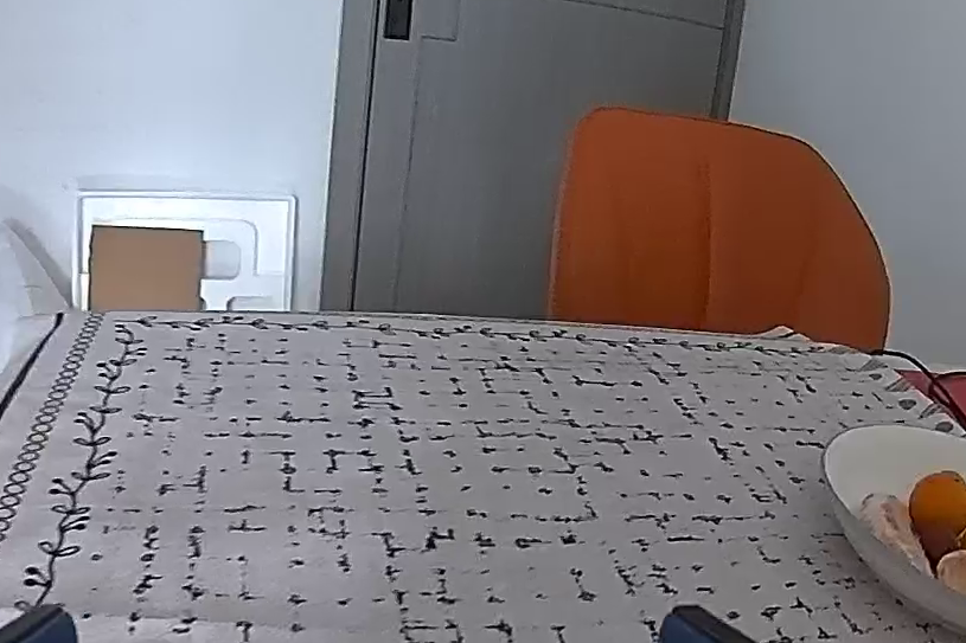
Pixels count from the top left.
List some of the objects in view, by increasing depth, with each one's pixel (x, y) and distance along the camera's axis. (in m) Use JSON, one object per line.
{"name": "orange chair", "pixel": [664, 220], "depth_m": 0.937}
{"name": "brown cardboard box", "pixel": [132, 268], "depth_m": 1.797}

